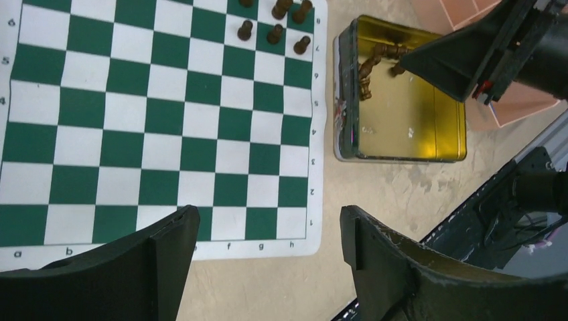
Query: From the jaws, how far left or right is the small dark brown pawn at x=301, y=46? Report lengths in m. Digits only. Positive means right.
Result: 0.023
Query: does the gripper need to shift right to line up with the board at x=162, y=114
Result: no
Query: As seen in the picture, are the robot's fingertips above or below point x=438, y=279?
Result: above
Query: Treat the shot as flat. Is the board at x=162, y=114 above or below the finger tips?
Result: above
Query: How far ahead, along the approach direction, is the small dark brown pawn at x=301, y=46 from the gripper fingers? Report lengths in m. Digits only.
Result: 0.259
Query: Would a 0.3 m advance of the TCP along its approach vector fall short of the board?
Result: no
